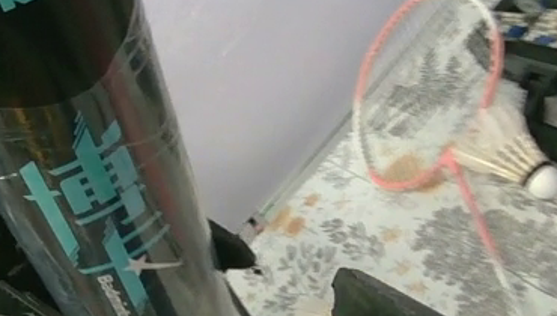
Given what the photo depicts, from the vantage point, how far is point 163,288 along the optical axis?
215 millimetres

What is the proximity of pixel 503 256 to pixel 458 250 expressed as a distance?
0.043 meters

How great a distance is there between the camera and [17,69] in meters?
0.149

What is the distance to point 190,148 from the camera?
86.1 cm

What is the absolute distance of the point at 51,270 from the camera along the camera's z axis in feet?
0.675

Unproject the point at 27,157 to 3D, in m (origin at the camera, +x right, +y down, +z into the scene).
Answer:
(-0.067, 0.000, 0.167)

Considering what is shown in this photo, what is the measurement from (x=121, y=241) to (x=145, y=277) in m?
0.020

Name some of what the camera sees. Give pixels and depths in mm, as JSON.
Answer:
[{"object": "tube", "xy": [47, 107], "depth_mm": 158}, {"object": "white shuttlecock", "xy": [517, 157], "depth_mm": 580}]

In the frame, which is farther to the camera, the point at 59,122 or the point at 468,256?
the point at 468,256

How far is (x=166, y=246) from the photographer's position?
0.207m

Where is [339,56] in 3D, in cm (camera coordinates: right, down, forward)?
(7.5, -13.2, 90.0)

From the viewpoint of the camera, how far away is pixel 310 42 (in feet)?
2.876

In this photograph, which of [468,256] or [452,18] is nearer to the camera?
[468,256]

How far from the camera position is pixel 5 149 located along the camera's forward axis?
0.165 m

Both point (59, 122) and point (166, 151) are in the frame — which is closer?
point (59, 122)

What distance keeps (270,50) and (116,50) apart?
0.702 m

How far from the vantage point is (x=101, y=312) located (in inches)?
8.48

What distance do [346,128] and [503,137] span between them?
271mm
